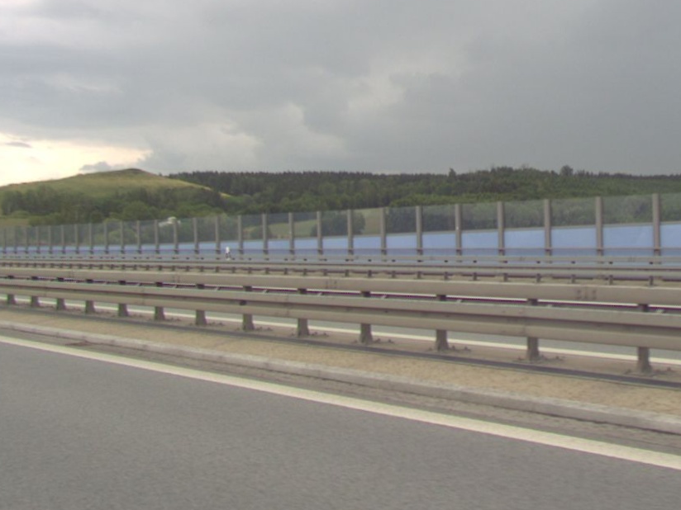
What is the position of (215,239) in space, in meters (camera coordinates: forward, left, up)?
(41.51, 5.89, 0.75)

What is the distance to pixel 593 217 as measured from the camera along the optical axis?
2451 centimetres

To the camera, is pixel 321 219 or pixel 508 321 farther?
pixel 321 219

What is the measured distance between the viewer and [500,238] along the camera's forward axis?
1089 inches

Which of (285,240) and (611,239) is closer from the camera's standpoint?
(611,239)

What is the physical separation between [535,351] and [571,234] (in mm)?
17220

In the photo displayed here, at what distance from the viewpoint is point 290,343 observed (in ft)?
35.5

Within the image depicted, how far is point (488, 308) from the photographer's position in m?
8.44

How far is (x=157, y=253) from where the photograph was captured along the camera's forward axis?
46.2m

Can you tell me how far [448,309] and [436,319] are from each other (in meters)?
0.17

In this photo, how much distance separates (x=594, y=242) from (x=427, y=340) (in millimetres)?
15764

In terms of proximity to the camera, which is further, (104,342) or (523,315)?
(104,342)

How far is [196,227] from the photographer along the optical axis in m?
43.1

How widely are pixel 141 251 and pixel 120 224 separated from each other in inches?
111

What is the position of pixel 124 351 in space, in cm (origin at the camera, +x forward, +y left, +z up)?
(1245, 300, -132)

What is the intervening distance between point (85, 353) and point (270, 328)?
8.23 feet

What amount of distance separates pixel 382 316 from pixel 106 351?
15.2 feet

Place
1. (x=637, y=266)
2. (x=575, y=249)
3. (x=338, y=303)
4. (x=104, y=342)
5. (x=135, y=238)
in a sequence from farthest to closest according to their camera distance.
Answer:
(x=135, y=238), (x=575, y=249), (x=637, y=266), (x=104, y=342), (x=338, y=303)

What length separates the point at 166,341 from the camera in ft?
40.3

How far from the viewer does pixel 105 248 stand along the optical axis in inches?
2003

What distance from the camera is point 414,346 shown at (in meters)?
9.85

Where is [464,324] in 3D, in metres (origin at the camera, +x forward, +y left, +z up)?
(8.71, -1.33, -0.72)

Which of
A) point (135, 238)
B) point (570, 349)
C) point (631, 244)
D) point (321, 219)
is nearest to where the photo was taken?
point (570, 349)
